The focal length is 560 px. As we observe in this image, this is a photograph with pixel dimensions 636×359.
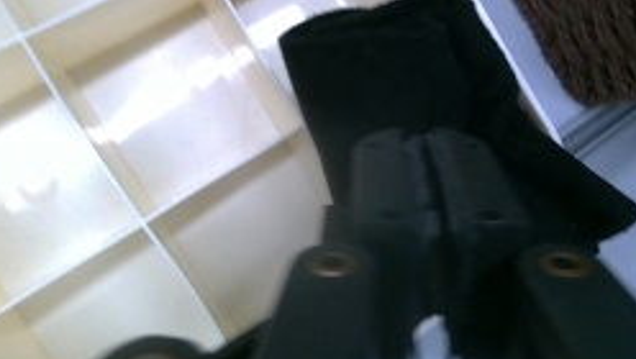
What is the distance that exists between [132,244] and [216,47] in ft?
0.27

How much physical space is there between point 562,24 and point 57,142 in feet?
0.68

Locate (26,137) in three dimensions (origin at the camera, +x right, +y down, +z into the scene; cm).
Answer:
(-10.3, -1.5, 20.6)

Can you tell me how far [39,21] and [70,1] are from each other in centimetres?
1.3

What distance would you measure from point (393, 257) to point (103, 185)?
161 millimetres

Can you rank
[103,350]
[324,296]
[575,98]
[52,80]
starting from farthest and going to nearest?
1. [575,98]
2. [103,350]
3. [52,80]
4. [324,296]

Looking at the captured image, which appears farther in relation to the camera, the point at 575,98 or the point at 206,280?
the point at 575,98

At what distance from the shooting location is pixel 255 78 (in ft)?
0.72

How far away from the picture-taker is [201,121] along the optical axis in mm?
218

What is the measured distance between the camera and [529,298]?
6.5 centimetres

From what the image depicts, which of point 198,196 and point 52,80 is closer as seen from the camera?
point 52,80

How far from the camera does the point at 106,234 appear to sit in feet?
0.69

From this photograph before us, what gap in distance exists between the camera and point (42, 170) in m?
0.21

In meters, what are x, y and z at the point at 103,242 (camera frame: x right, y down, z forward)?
(-0.077, 0.022, 0.211)

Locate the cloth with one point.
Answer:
[424,65]

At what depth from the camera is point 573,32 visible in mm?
225

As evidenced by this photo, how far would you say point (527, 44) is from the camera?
24.7 centimetres

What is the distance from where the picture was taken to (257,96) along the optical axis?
8.71 inches
